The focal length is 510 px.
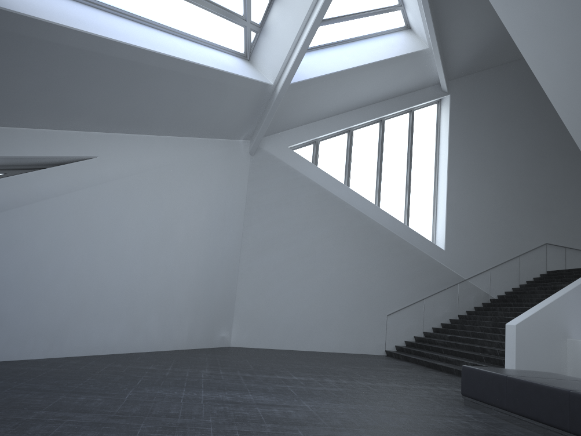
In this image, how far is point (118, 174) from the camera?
10.1m

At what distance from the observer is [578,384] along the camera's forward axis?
6.39 metres

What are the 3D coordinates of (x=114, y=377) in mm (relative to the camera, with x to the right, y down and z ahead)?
(-2483, 2241, 7237)

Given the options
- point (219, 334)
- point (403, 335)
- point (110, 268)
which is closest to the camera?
point (110, 268)

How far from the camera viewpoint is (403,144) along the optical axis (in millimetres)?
18710

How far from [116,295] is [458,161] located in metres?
13.6

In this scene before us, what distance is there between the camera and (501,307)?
16.7 meters

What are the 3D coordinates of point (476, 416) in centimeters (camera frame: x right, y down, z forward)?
(243, 260, 674)

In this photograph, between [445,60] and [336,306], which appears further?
[445,60]

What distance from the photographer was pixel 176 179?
11860 millimetres

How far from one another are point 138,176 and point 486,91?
14934 mm

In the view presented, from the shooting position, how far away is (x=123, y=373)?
7692mm

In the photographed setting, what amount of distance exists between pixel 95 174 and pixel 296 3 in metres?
6.32

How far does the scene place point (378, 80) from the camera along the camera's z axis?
1647 centimetres

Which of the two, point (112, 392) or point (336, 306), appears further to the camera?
point (336, 306)

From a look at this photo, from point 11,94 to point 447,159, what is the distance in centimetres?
1489

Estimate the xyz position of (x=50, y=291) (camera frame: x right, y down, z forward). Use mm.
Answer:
(-4008, 1224, 8569)

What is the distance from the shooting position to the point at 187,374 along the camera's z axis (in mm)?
8124

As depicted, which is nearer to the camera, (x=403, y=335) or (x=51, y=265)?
(x=51, y=265)

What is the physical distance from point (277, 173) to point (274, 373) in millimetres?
7551

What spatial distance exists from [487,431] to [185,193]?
333 inches

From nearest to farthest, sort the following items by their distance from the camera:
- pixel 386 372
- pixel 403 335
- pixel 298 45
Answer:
1. pixel 386 372
2. pixel 298 45
3. pixel 403 335

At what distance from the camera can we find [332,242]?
16.2m
